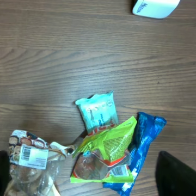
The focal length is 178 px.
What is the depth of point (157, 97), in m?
0.420
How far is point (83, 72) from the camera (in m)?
0.401
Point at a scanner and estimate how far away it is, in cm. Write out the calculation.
Position in the image: (155, 8)
Opposite edges: (131, 9), (174, 9)
Size in pixels = 174 - 131 = 43 px
Physical size ≈ 9.2 cm
Depth = focal length · physical size / size in pixels = 178 · 9.2 / 43 = 38.1 cm
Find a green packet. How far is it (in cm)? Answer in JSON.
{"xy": [106, 150], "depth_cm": 31.7}
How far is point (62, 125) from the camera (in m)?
0.391
